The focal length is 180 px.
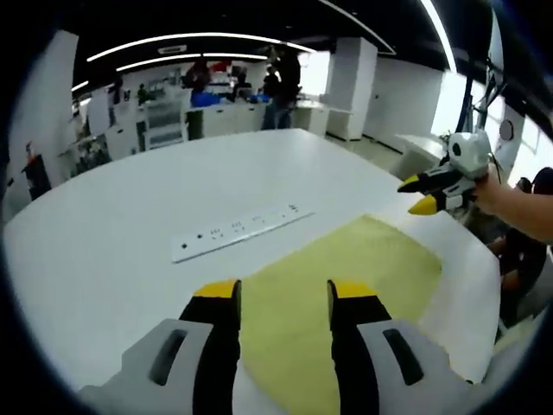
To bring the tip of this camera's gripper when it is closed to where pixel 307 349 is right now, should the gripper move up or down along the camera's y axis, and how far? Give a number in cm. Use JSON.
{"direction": "down", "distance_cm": 11.7}

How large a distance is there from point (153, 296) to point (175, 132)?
196.3 centimetres

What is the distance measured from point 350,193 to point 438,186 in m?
0.240

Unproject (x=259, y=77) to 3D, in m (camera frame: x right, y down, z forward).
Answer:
(-0.757, -4.003, 4.704)

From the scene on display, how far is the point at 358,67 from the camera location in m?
2.729

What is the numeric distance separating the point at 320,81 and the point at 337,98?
1.112 m

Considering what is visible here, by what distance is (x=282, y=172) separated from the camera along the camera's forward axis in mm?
507

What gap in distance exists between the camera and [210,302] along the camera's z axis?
82 millimetres

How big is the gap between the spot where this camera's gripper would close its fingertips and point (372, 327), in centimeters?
7.7

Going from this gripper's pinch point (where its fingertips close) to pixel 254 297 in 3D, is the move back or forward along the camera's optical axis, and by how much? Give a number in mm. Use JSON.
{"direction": "forward", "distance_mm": 94}

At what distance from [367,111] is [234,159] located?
4.269 meters

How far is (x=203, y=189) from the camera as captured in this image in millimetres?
402

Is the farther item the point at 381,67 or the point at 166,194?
the point at 381,67

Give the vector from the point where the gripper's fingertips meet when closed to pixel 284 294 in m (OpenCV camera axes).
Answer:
(0.004, 0.068, 0.101)

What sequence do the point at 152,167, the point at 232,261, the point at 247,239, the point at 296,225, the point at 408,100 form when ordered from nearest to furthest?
1. the point at 232,261
2. the point at 247,239
3. the point at 296,225
4. the point at 152,167
5. the point at 408,100

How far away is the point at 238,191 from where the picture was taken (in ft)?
1.350

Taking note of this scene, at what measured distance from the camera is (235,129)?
201.1cm

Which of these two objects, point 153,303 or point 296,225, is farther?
point 296,225

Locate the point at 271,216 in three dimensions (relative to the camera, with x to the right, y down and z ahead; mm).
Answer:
(-23, 21, 354)

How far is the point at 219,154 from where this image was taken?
22.88 inches

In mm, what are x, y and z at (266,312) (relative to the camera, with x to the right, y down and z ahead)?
(-22, 134, 202)

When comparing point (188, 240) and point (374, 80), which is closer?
point (188, 240)

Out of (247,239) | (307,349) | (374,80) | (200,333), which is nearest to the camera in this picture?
(200,333)

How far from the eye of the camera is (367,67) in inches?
110.75

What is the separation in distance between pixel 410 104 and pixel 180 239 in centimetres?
478.7

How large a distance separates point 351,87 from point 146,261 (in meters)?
4.142

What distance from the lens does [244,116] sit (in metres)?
1.970
